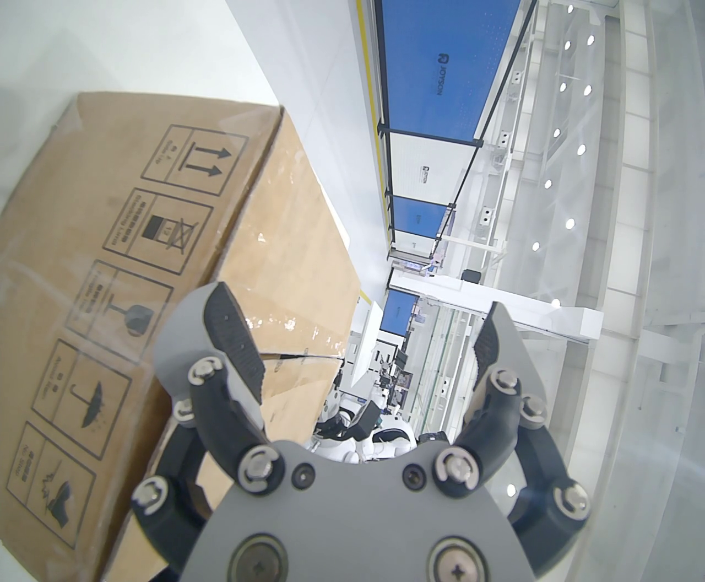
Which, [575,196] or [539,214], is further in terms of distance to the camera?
[539,214]

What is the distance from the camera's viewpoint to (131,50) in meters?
0.175

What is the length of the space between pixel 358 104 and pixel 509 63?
121.7 cm

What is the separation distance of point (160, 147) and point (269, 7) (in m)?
1.477

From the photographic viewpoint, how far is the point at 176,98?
0.133 meters

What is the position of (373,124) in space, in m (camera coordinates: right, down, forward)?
(0.141, -1.763, 2.750)

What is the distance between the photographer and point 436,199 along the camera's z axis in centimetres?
397.1

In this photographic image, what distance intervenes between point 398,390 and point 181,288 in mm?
7246

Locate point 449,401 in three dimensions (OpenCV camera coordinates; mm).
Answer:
(2196, 2694, 6371)

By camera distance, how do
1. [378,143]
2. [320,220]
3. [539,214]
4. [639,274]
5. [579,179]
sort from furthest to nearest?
1. [539,214]
2. [579,179]
3. [639,274]
4. [378,143]
5. [320,220]

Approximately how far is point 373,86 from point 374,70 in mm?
130

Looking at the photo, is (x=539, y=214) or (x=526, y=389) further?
(x=539, y=214)

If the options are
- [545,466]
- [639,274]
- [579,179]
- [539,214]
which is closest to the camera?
[545,466]

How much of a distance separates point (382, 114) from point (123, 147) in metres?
3.266

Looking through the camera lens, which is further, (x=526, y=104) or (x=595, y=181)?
(x=526, y=104)

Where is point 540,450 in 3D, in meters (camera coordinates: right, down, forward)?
(0.051, 0.045, 0.071)

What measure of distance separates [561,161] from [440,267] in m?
3.293

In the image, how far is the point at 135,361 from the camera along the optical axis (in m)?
0.098

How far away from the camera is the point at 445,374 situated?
656.8 cm

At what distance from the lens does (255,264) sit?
0.131 m

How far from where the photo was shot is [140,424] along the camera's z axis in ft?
0.305

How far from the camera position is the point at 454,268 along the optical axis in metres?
6.435

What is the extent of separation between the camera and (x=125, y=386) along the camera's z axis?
9.6cm
